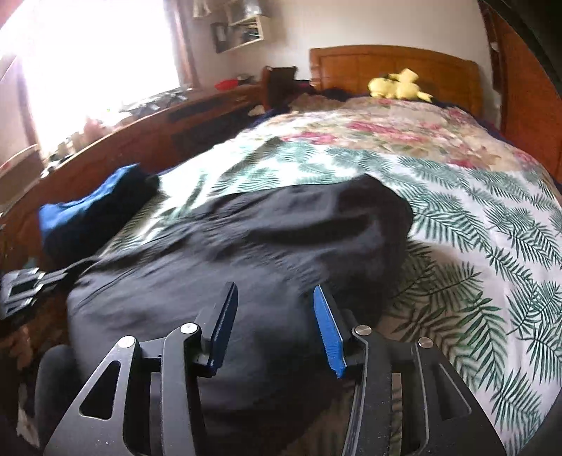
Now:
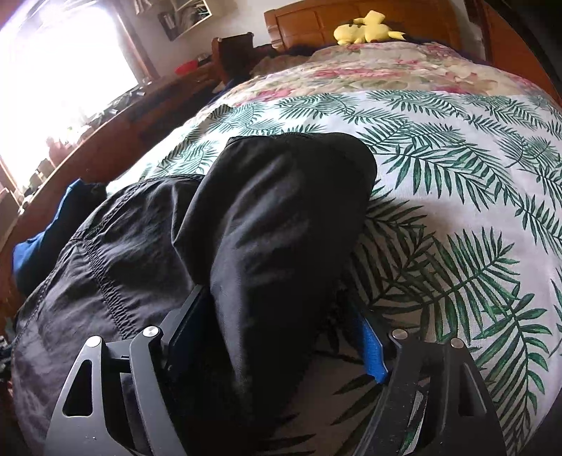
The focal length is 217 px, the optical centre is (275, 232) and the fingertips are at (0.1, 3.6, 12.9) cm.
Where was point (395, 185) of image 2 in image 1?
[415, 233]
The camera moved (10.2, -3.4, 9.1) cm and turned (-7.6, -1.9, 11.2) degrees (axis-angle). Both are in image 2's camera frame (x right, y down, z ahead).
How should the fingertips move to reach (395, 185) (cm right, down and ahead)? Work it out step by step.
Same point in image 1: (415, 233)
Lens distortion: too large to triangulate
Depth ~ 16.9 cm
Right of the camera ~ 10.8 cm
Down from the camera ~ -4.2 cm
Offset = (right, down, depth) - fingertips = (10.8, -4.2, 16.9) - (0.1, 3.6, 12.9) = (10.7, -7.8, 4.0) cm
Between the fingers? no
